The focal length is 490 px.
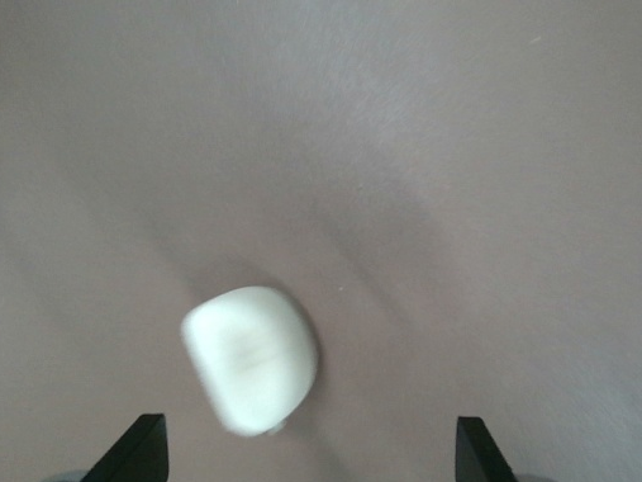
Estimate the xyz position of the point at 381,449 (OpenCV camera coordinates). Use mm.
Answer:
(29, 101, 232)

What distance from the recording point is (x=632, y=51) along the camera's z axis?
0.199m

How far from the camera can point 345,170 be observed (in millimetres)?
232

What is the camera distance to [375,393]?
23.2 cm

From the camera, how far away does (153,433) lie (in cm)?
14.1

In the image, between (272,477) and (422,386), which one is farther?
(272,477)

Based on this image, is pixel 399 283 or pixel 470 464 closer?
pixel 470 464

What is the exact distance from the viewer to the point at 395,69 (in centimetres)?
22.4

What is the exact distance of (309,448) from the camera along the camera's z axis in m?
0.241

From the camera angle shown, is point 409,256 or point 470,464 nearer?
point 470,464

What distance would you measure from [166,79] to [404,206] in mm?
136

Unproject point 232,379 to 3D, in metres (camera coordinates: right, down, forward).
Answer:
(-0.038, 0.060, 0.210)

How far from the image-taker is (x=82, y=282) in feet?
0.889

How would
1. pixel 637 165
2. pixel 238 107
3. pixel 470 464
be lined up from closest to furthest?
pixel 470 464, pixel 637 165, pixel 238 107

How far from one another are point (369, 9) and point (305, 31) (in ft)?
0.102

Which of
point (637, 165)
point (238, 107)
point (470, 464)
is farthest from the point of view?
point (238, 107)

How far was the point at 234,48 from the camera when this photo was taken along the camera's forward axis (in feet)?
0.800

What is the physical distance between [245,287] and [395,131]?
0.340 feet

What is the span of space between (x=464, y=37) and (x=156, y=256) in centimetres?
18.3

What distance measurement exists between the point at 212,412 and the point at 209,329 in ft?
0.216

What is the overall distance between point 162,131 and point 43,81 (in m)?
0.077

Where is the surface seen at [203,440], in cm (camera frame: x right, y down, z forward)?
(-6.2, 10.5, 25.6)

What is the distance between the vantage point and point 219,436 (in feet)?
0.832
